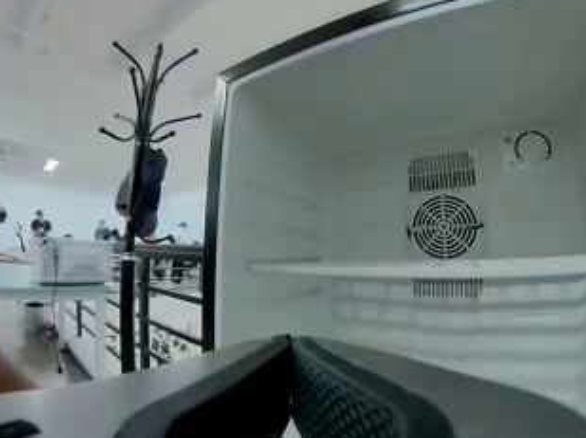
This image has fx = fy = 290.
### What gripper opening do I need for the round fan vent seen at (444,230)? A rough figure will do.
0.09 meters

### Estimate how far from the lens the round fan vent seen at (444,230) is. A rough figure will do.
0.37 meters

